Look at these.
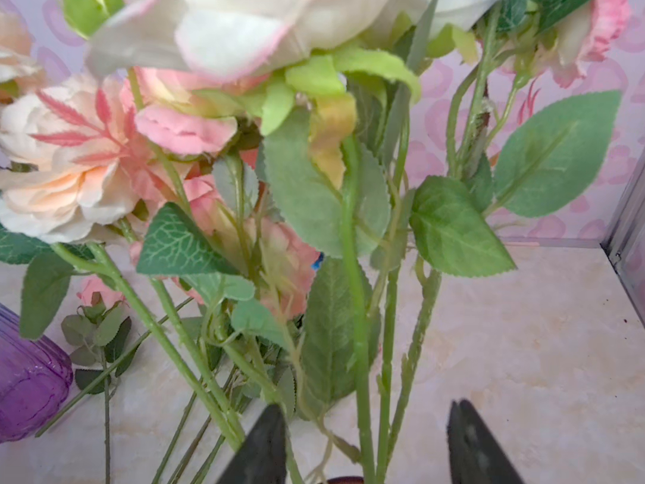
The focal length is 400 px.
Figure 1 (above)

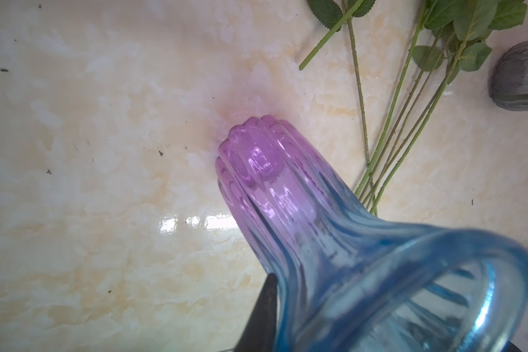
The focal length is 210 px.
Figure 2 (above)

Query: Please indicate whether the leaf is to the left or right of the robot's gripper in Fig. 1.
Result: Right
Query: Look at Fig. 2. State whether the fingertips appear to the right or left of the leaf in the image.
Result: Left
